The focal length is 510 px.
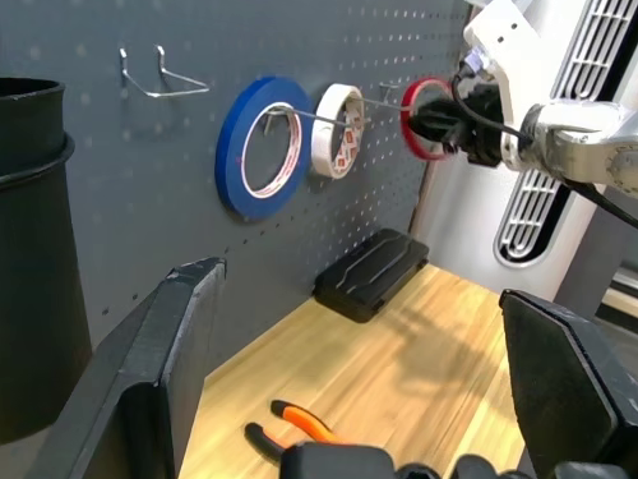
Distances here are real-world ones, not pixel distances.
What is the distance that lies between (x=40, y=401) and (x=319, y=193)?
0.40 m

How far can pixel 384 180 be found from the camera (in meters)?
0.70

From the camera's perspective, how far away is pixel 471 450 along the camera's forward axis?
454 mm

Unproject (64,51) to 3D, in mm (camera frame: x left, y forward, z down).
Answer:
(130, 263, -95)

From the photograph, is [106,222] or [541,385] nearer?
[541,385]

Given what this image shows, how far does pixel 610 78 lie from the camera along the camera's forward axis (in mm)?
830

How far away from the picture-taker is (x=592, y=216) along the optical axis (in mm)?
973

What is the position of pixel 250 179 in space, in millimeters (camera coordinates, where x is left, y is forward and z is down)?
(57, 423, -49)

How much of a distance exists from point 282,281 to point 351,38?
0.26 meters

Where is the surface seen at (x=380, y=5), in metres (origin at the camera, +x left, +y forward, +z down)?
(-0.063, 0.526, -0.240)

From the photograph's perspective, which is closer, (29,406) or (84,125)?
(29,406)

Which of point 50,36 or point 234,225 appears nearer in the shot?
point 50,36

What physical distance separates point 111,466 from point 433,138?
1.564 feet

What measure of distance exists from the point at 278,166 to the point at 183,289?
36.3 centimetres

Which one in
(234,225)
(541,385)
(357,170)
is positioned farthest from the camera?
(357,170)

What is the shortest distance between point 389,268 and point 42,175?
1.792ft

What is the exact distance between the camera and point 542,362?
0.10 metres

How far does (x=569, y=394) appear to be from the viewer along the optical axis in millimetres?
88

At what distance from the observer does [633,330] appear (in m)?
1.77

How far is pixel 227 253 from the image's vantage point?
440 mm

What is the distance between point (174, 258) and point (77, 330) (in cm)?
19.1

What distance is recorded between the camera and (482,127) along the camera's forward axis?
0.45 meters

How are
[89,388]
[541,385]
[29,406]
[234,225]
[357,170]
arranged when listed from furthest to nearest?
1. [357,170]
2. [234,225]
3. [29,406]
4. [541,385]
5. [89,388]
